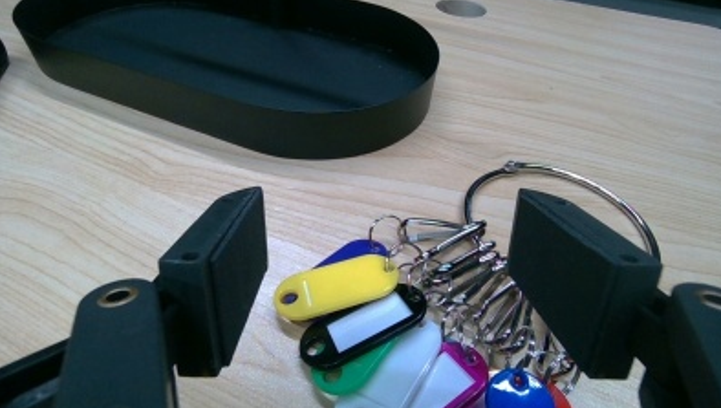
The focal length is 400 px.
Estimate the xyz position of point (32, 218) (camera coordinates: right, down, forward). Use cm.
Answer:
(-14.6, 0.7, 17.4)

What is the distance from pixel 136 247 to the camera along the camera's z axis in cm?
16.6

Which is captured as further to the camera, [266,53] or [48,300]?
[266,53]

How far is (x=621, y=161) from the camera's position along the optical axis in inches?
8.98

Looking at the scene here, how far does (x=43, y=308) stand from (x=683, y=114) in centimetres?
37.3

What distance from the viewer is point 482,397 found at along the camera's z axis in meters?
0.12

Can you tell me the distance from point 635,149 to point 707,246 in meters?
0.07

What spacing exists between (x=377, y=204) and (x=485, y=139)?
8.7 cm

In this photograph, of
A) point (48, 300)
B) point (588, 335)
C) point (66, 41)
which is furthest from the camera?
point (66, 41)

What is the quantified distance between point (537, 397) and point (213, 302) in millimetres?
101

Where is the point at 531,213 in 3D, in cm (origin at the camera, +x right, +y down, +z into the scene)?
(3.9, 0.2, 9.1)

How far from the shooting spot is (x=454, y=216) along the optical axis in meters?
0.19

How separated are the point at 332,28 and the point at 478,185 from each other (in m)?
0.19

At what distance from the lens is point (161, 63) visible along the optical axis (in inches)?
11.03

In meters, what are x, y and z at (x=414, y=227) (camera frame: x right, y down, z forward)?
(0.025, 0.011, 0.182)

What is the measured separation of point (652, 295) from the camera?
0.07 m

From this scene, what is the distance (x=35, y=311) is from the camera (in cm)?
14.3

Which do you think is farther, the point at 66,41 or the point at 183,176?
the point at 66,41

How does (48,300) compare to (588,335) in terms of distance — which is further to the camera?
(48,300)

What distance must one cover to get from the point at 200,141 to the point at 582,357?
0.671ft

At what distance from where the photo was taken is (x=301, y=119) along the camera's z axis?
0.639ft

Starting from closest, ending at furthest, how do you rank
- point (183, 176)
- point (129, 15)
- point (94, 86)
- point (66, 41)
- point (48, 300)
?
point (48, 300)
point (183, 176)
point (94, 86)
point (66, 41)
point (129, 15)

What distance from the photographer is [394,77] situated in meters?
0.28
